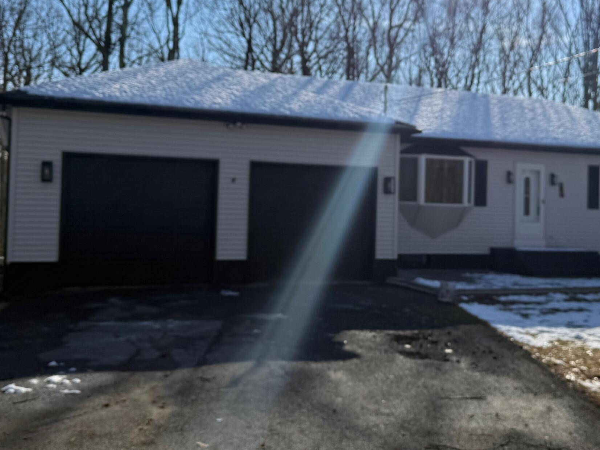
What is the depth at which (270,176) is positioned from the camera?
11228mm

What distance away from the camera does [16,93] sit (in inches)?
385

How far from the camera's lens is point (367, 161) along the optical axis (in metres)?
11.5

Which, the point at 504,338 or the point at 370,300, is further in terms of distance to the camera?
the point at 370,300

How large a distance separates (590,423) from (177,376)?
135 inches

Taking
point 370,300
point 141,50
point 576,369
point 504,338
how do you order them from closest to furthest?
point 576,369 → point 504,338 → point 370,300 → point 141,50

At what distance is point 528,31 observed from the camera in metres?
26.3

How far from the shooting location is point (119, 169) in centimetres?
1056

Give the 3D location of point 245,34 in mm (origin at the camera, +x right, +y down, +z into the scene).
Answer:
(-2143, -7597, 24852)

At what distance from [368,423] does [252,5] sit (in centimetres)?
2260

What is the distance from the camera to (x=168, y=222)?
1079cm

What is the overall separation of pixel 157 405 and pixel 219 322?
122 inches

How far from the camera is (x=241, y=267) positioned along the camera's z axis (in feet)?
36.3

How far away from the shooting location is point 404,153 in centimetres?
1314

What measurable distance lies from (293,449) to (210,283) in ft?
23.1

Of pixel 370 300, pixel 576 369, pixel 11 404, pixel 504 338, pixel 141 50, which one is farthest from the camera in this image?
pixel 141 50

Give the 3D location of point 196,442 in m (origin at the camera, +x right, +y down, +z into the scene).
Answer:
(-0.64, 1.37, 4.17)

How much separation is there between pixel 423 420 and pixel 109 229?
23.5 ft

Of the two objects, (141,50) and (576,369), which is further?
(141,50)

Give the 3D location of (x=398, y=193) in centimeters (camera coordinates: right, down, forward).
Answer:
(203, -66, 1267)

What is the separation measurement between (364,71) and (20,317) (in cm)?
1864

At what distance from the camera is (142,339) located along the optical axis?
7.10 meters

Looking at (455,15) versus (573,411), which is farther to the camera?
(455,15)
